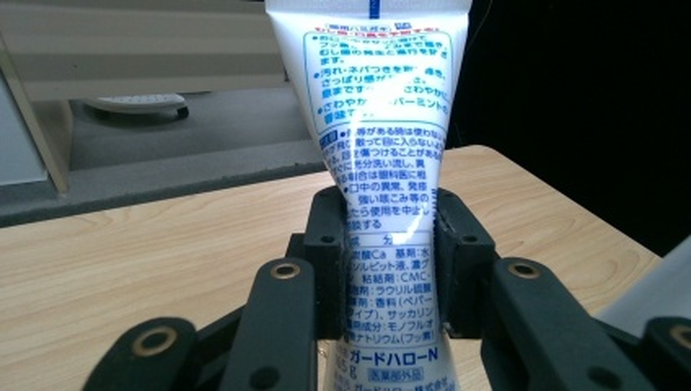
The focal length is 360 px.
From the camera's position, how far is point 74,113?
1488mm

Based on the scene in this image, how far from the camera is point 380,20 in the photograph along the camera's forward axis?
9.6 centimetres

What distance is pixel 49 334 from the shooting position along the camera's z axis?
0.226 metres

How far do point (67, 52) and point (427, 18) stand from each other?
119.2cm

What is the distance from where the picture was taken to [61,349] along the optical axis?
22.0 centimetres

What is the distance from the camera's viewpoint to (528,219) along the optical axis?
401mm

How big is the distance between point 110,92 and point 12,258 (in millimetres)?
968

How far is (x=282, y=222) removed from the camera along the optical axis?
13.39 inches

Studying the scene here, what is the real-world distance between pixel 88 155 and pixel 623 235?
1.534 meters

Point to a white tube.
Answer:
[391, 202]

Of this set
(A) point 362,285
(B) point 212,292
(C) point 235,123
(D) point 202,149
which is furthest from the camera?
(C) point 235,123

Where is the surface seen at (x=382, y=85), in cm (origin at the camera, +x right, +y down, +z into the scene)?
(1.0, -2.9, 9.3)

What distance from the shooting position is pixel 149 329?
60mm

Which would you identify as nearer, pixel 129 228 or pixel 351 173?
pixel 351 173

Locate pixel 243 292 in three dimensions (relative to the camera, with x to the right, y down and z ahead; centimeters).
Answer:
(-7.9, 7.4, 27.2)

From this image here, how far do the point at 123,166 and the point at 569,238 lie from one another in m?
1.358

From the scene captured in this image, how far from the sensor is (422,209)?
0.091 metres

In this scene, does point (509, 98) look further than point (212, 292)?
Yes
